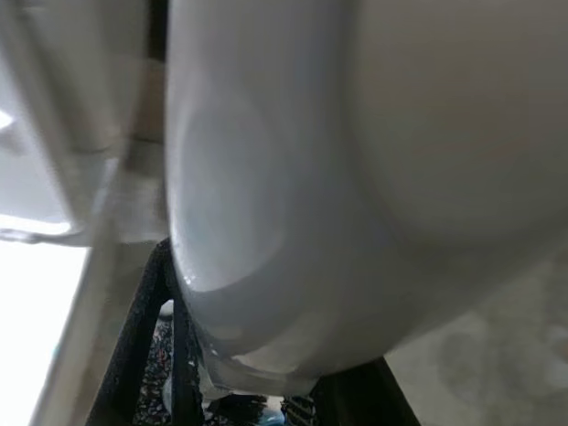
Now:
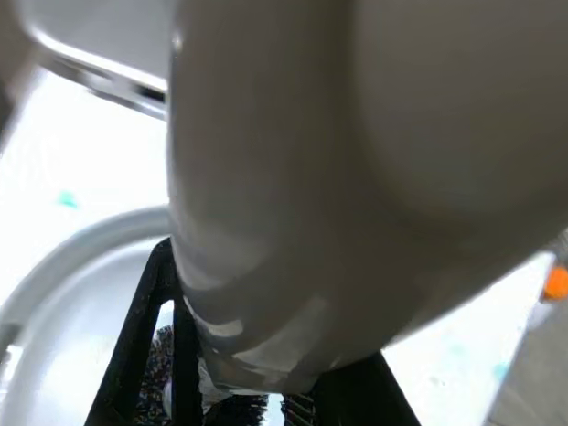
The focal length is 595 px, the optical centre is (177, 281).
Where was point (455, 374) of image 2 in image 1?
[19, 356]
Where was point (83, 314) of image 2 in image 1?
out of view
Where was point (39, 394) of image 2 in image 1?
out of view
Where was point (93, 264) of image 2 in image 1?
out of view
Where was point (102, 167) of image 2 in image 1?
out of view
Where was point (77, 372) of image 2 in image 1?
out of view
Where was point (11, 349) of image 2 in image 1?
out of view
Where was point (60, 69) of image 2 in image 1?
out of view
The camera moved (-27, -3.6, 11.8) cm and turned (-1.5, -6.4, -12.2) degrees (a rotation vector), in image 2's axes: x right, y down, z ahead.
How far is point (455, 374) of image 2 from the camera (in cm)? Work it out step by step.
Match in image 1: (19, 356)
Lens distortion: small
Without the rotation = (19, 356) rotated by (1.5, 6.4, 12.2) degrees = (78, 312)
Disparity in x = 78 - 455 = -377 px
Pixels from centre = 78 - 177 = -99 px
Depth = (focal length * move right - pixels from centre * move ahead) / disparity = (595 * (-27) - (-99) * 11.8) / (-377) = (-16065 - (-1168.2)) / (-377) = -14896.8 / (-377) = 39.5 cm
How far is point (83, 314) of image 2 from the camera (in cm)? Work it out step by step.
Match in image 1: out of view, so can't triangulate
Estimated depth ≈ 51.1 cm
